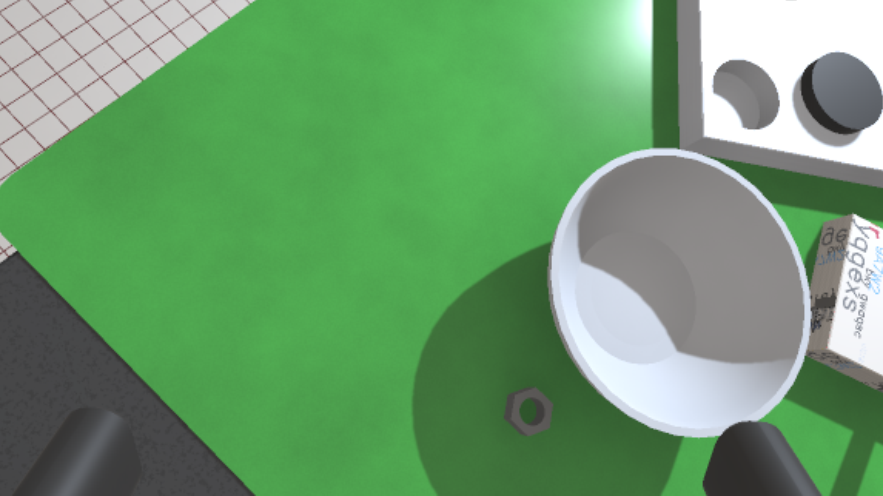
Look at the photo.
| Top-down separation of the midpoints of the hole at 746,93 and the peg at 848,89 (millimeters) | 51 |
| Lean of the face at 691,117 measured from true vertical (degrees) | 0 |
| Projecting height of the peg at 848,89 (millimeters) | 7 |
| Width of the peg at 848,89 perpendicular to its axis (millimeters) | 40 |
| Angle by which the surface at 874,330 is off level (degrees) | 0 |
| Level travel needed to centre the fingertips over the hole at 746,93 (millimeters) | 225 |
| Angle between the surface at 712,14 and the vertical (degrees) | 90 |
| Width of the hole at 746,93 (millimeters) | 36 |
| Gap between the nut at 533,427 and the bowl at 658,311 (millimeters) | 18 |
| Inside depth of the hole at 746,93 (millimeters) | 13 |
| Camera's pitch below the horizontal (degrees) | 72 |
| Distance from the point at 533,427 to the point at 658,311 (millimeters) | 76 |
